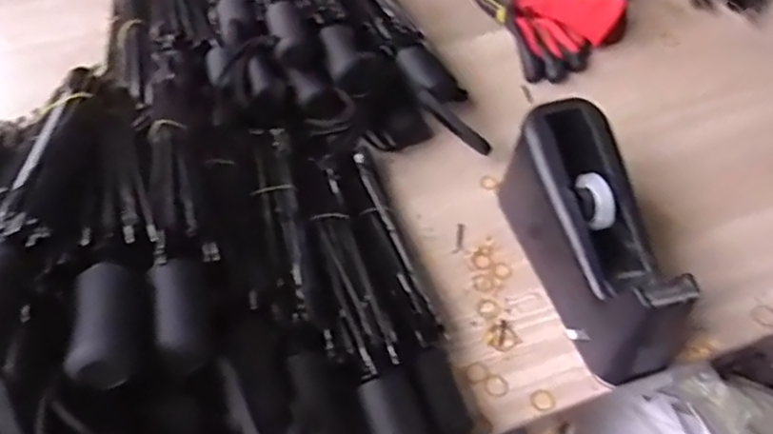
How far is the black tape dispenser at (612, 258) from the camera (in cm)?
47.8
